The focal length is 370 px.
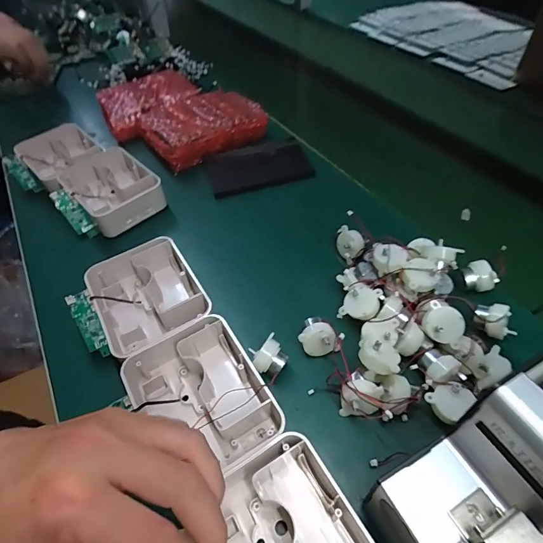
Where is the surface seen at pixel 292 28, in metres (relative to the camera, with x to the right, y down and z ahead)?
(0.063, -0.739, 1.133)

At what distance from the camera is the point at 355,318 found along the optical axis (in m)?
0.361

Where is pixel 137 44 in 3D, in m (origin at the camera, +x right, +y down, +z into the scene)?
(-0.293, -0.496, 0.815)

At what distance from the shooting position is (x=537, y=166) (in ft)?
2.337

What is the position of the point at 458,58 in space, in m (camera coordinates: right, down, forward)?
(0.387, -0.441, 0.770)

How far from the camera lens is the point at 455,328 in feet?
1.066

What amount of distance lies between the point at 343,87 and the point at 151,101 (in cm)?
54.1

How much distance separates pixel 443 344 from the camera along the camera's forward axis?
1.068 feet

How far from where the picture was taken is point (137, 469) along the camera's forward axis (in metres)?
0.170

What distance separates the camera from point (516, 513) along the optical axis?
18.6 centimetres

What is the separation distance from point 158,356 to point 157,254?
12.3 centimetres

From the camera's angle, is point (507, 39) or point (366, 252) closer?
point (366, 252)

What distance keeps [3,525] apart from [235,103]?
60.2 cm

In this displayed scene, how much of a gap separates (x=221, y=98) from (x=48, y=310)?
43.9cm

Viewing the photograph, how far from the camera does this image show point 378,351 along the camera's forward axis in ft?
1.017

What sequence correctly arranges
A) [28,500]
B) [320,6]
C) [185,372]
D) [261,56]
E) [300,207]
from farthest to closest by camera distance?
[320,6]
[261,56]
[300,207]
[185,372]
[28,500]

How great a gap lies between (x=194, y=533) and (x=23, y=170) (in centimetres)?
55.8

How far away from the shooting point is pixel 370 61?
893 mm

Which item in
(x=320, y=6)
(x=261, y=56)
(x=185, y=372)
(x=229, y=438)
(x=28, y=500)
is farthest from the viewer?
(x=320, y=6)

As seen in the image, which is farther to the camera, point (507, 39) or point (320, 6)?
point (320, 6)

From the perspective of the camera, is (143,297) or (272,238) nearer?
(143,297)

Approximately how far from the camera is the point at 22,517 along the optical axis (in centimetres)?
15.5

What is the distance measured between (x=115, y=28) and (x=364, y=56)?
1.969 feet
